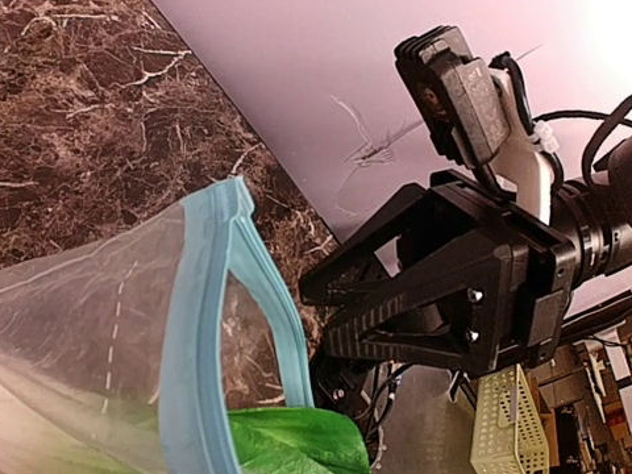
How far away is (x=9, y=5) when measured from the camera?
1.209ft

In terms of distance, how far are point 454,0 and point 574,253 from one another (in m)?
0.509

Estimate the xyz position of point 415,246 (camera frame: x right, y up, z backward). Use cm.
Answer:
(4.9, -0.5, -22.1)

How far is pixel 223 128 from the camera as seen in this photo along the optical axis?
22.75 inches

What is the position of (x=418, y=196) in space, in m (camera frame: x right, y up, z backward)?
(0.049, 0.019, -0.213)

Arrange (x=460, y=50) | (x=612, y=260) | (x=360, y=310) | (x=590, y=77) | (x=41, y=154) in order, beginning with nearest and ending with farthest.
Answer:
(x=460, y=50)
(x=360, y=310)
(x=612, y=260)
(x=41, y=154)
(x=590, y=77)

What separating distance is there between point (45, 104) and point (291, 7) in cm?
39.3

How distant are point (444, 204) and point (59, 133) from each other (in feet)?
1.131

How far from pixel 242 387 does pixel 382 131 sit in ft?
1.400

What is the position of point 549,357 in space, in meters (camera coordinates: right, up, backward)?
(0.109, -0.054, -0.184)

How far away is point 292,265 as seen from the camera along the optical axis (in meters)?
0.554

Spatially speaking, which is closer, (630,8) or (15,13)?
(15,13)

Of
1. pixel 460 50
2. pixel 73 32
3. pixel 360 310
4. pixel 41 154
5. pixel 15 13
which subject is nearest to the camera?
pixel 460 50

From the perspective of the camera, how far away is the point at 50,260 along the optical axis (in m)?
0.296

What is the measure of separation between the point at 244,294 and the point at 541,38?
51.1 cm

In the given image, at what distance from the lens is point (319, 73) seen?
64.3 cm

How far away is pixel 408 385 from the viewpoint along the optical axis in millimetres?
638

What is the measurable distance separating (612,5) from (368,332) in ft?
1.961

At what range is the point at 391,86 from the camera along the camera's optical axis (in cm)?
62.2

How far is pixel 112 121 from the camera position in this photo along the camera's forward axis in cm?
42.4

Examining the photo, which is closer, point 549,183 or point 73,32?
point 549,183

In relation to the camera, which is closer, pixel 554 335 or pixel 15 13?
pixel 554 335

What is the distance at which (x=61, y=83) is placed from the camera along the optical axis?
389mm
